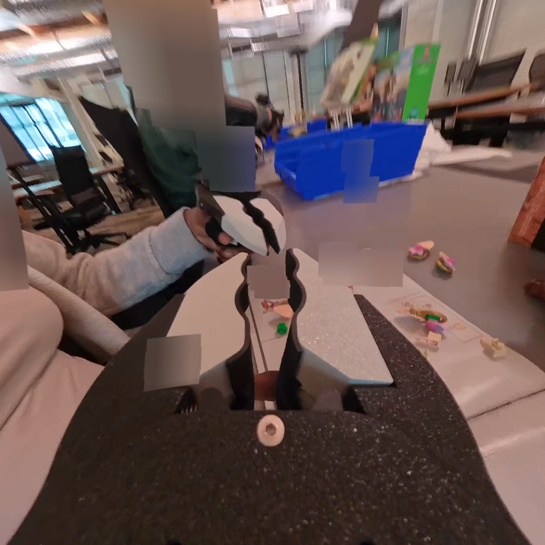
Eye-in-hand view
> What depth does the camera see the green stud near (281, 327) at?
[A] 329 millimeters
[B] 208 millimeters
B
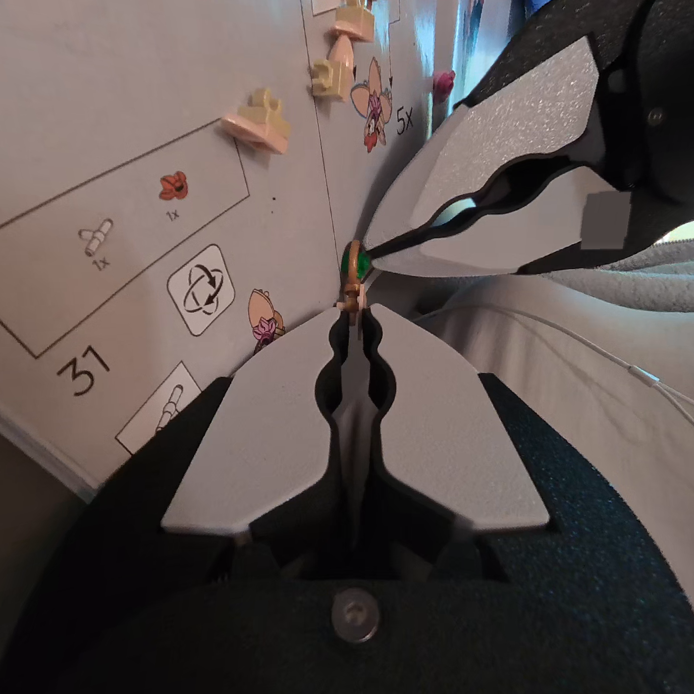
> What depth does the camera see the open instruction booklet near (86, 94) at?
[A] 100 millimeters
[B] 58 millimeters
B
